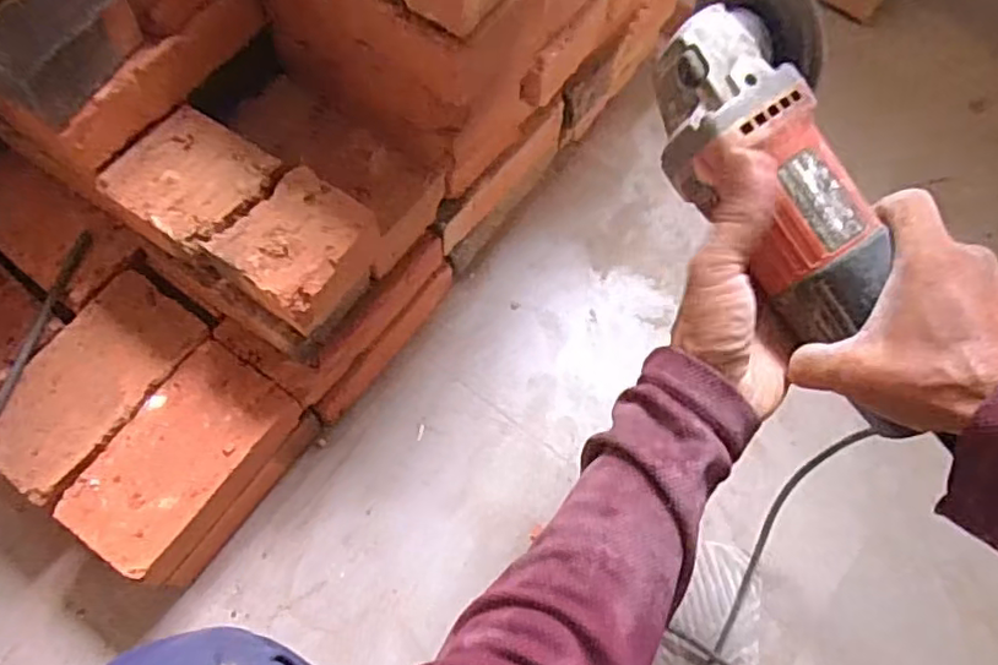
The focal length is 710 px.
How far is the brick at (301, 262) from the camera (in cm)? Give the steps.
Edges: (250, 299), (360, 204)
Real size ≈ 11.2 cm
Size in pixels = sqrt((360 - 250)^2 + (299 - 204)^2) = 145 px
Depth = focal length * real size / size in pixels = 710 * 11.2 / 145 = 54.8 cm
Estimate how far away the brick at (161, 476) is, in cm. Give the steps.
Edges: (255, 369), (97, 556)
Real size ≈ 20.6 cm
Size in pixels = sqrt((255 - 97)^2 + (556 - 369)^2) = 245 px
Depth = focal length * real size / size in pixels = 710 * 20.6 / 245 = 59.7 cm
